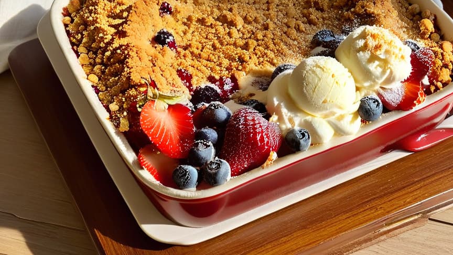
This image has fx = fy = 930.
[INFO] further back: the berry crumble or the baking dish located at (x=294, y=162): The berry crumble.
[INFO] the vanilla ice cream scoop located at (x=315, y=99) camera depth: 51.6 cm.
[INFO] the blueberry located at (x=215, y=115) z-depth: 52.3 cm.
